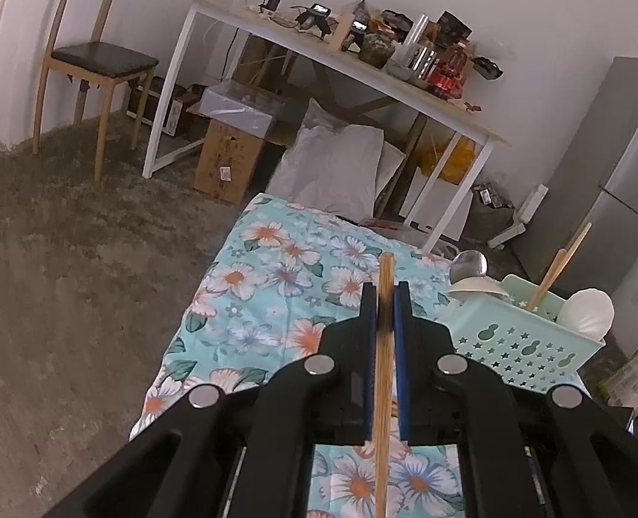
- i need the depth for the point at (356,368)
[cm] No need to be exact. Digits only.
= 9
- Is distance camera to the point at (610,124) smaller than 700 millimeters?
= nope
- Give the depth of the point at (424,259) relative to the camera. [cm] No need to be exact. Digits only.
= 58
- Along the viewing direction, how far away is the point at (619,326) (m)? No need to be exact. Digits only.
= 1.80
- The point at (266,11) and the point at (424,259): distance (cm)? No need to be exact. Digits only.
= 146
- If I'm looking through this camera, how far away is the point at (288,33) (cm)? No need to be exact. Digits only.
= 97
